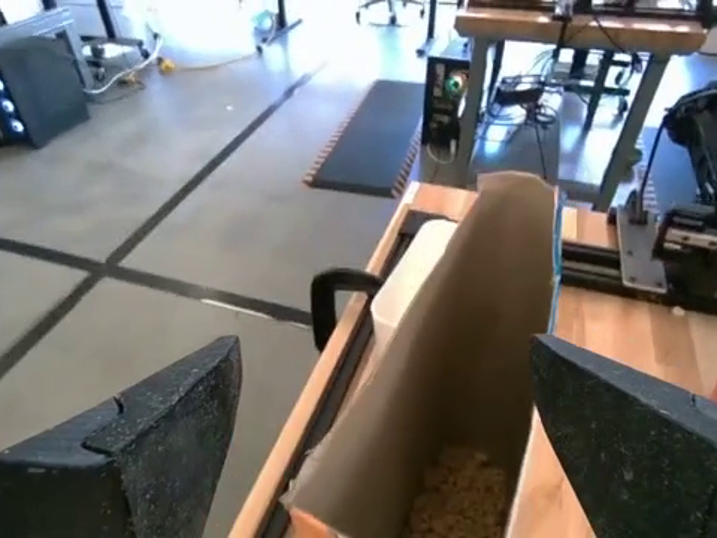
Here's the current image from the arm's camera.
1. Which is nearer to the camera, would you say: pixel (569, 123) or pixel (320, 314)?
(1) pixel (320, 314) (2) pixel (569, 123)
1
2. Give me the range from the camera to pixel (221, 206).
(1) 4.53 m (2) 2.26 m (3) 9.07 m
2
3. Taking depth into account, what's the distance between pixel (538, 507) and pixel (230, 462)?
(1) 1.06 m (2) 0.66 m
1
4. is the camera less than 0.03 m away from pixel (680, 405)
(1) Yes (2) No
2
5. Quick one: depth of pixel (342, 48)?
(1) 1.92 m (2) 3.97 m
2
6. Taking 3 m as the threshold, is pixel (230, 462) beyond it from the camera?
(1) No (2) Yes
1
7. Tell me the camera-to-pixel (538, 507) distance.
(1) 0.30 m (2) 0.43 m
2
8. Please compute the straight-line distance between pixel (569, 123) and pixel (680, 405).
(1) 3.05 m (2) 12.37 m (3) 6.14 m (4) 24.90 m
1
